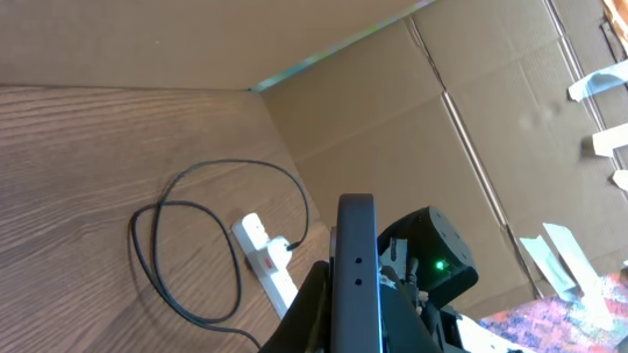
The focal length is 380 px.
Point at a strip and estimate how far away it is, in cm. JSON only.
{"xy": [547, 261], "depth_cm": 95.5}
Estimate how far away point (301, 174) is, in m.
1.032
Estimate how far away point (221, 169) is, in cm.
68.6
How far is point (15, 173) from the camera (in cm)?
35.5
